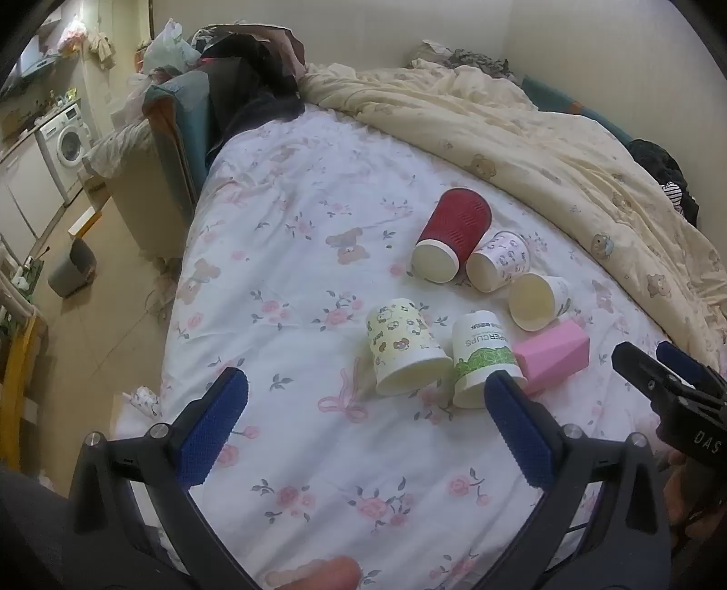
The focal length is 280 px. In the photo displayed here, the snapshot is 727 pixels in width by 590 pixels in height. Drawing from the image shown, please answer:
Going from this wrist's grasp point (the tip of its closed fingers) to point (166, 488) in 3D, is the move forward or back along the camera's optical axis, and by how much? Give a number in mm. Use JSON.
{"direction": "back", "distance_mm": 88}

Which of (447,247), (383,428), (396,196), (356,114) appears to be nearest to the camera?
(383,428)

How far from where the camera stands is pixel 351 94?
65.0cm

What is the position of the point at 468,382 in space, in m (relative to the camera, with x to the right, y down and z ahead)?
(0.088, 0.078, 0.219)

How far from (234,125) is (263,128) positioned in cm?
12.0

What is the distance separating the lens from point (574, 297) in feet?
1.117

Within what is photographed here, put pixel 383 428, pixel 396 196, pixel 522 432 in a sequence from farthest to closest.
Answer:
pixel 396 196
pixel 383 428
pixel 522 432

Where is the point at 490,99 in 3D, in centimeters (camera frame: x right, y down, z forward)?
(49.6, -76.1, 83.2)

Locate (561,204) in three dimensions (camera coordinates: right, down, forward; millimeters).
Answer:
(363, -161, 408)

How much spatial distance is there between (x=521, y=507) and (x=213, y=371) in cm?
31.9

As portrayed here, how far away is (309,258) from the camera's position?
34.7 centimetres

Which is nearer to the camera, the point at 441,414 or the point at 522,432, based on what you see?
the point at 522,432

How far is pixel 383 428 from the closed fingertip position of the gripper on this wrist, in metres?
0.135

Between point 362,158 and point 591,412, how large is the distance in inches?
22.58

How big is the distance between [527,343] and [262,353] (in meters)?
0.272

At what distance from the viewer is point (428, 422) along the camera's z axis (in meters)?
0.240

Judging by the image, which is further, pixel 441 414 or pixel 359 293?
pixel 359 293

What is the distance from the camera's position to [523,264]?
0.318m

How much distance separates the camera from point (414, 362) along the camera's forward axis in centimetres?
20.7

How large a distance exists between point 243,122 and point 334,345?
0.680 m

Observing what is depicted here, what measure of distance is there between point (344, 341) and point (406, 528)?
0.193 meters

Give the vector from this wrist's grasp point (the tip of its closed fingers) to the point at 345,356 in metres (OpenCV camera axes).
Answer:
(-0.020, 0.029, 0.141)

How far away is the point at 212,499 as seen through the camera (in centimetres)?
15.0

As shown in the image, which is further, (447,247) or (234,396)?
(447,247)

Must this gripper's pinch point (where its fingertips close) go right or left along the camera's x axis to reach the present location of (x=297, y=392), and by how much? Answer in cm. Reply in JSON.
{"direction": "left", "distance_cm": 6.2}

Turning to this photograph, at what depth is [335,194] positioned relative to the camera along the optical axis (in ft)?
1.421

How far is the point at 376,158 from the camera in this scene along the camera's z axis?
52.7cm
